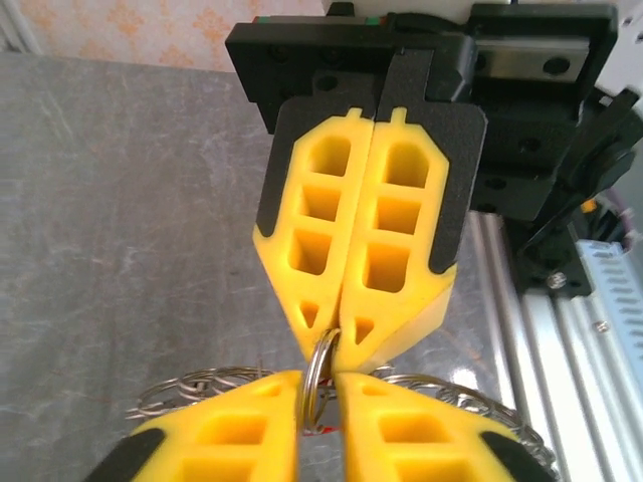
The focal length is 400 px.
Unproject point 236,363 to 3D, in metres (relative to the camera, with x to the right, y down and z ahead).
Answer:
(-0.063, 0.096, 0.311)

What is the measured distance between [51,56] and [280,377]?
0.733m

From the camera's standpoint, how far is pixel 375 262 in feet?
0.320

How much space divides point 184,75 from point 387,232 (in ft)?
1.935

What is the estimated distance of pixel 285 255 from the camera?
3.84 inches

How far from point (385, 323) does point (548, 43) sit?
0.081 m

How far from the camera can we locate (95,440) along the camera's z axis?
0.273 meters

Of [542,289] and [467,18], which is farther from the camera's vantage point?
[542,289]

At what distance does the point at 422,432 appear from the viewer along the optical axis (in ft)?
0.238

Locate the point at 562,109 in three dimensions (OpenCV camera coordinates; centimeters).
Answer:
(7.0, -3.7, 11.1)

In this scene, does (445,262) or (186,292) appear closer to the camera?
(445,262)

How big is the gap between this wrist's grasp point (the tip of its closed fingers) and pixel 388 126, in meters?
0.065

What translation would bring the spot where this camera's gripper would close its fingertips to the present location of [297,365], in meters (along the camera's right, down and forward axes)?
(-0.016, 0.063, 0.219)

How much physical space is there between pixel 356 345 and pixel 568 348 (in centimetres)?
32.1

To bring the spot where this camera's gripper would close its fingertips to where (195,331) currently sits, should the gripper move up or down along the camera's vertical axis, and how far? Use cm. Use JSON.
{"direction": "down", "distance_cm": 4.0}

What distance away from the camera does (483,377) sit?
311 millimetres

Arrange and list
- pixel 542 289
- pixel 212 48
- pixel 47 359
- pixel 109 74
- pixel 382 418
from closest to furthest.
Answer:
pixel 382 418
pixel 47 359
pixel 542 289
pixel 109 74
pixel 212 48

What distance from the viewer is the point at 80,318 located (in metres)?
0.331

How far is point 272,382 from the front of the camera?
0.083m

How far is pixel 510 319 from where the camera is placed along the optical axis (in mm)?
346

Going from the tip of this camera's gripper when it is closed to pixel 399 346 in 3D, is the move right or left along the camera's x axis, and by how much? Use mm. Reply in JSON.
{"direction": "right", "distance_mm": 20}

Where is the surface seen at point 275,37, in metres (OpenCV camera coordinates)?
(-0.012, -0.058, 0.112)

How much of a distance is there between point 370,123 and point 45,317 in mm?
348

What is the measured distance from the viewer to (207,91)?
55.8cm

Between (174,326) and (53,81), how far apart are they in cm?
46.0

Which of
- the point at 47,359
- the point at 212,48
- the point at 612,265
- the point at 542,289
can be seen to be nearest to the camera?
the point at 47,359
